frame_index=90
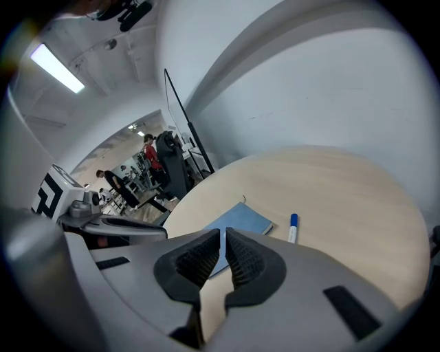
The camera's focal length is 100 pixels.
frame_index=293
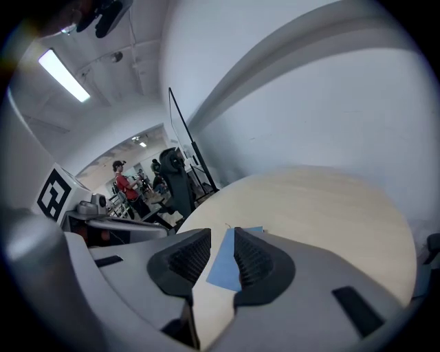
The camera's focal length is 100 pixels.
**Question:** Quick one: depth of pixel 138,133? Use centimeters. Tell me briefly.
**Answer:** Around 235.8 centimeters.

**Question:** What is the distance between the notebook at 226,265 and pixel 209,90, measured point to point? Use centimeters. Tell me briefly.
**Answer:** Roughly 124.5 centimeters.

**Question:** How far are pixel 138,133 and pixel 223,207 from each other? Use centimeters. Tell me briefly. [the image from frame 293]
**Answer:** The distance is about 324.5 centimeters.

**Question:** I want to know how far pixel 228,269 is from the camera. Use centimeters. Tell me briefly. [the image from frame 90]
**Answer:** 19.9 centimeters from the camera.

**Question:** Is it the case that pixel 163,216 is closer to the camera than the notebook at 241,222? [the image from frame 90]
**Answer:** No.

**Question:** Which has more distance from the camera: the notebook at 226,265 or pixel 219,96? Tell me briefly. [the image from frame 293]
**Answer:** pixel 219,96

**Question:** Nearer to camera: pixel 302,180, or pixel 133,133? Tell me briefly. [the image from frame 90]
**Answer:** The nearer one is pixel 302,180.

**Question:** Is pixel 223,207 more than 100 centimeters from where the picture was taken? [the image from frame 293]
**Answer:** No.

